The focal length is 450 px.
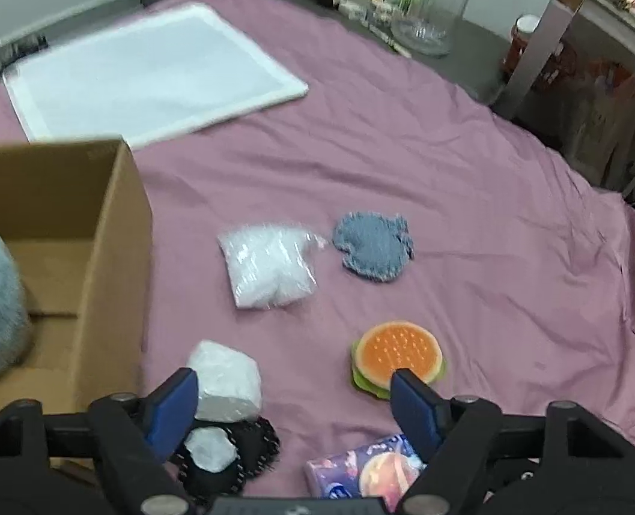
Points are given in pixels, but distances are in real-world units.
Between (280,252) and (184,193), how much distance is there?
11.5 centimetres

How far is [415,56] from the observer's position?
0.704 metres

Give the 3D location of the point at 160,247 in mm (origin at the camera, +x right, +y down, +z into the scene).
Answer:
(-120, -8, 327)

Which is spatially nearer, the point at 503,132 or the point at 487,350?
the point at 487,350

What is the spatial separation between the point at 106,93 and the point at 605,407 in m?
0.591

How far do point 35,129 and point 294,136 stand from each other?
268 mm

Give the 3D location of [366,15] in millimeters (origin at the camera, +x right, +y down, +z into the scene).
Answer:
(97, -464, 763)

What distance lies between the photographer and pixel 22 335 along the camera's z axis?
9.36 inches

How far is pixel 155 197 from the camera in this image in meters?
0.356

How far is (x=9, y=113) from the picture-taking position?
381 millimetres

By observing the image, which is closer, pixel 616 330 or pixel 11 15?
pixel 616 330

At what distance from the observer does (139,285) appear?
0.266 metres

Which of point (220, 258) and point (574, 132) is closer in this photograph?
point (220, 258)

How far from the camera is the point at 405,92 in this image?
0.547 meters

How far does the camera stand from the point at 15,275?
23.3cm

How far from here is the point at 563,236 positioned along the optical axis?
45.1cm

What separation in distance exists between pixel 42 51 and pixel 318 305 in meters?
1.245

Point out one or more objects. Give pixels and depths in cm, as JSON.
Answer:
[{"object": "black pouch", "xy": [235, 452], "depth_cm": 23.5}, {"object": "white wad", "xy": [226, 380], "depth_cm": 23.8}, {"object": "cardboard box", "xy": [121, 254], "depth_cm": 23.7}, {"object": "pink bedspread", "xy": [511, 242], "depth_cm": 41.6}, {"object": "white sheet", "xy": [157, 74], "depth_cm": 45.8}]
